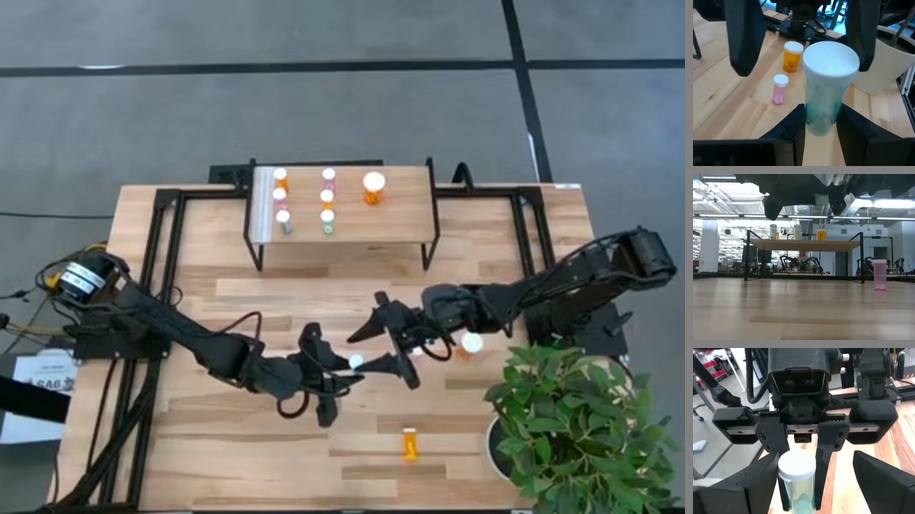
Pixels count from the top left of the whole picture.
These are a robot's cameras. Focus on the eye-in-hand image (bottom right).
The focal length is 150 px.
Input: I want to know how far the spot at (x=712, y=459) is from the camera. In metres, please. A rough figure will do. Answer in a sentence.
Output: The spot at (x=712, y=459) appears at a camera distance of 2.05 meters.
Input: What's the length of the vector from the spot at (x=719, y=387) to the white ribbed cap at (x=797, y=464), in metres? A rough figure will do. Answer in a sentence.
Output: The segment joining the spot at (x=719, y=387) and the white ribbed cap at (x=797, y=464) has a length of 0.68 meters.
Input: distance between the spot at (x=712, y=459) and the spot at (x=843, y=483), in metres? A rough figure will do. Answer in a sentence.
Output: A straight line from the spot at (x=712, y=459) to the spot at (x=843, y=483) would be 2.23 meters long.
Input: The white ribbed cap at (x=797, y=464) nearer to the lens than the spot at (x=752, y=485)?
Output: no
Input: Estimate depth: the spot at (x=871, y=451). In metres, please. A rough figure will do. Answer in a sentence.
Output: The picture puts the spot at (x=871, y=451) at a depth of 0.36 meters.
